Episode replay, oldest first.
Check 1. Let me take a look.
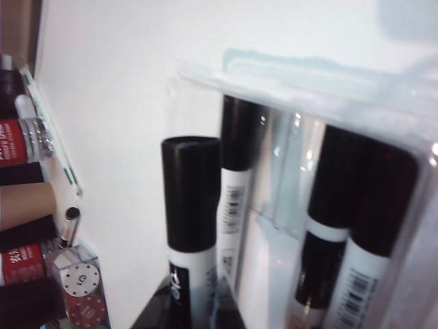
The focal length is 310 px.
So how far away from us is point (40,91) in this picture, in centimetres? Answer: Approximately 47.4 cm.
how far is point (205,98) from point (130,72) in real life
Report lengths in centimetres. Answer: Approximately 9.1 cm.
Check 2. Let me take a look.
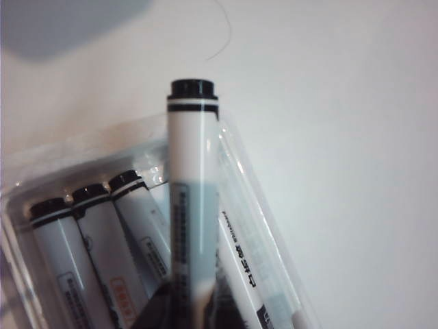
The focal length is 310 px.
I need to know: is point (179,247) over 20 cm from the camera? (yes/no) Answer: No.
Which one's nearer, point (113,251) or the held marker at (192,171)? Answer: The held marker at (192,171).
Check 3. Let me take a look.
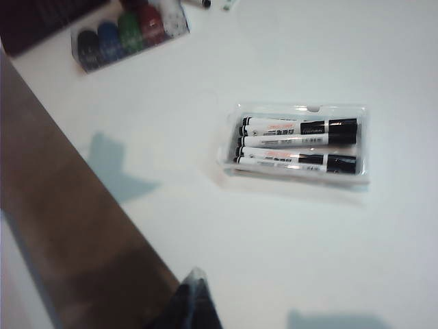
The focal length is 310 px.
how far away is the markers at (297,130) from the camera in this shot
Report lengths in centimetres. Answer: Approximately 38.7 cm.
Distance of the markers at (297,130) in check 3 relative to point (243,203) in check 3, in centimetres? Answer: Approximately 11.2 cm.
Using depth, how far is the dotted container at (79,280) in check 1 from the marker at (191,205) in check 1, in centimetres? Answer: Approximately 34.7 cm.
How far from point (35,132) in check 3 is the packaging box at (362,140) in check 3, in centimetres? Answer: Approximately 50.3 cm.
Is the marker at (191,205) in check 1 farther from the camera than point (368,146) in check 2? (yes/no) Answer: No.
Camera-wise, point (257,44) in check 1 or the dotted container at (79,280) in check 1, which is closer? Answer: Point (257,44) in check 1.
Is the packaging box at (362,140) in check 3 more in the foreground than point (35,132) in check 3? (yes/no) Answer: Yes.
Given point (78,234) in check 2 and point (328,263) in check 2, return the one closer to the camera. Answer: Point (78,234) in check 2.
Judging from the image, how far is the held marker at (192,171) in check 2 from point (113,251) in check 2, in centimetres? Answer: Approximately 6.4 cm.
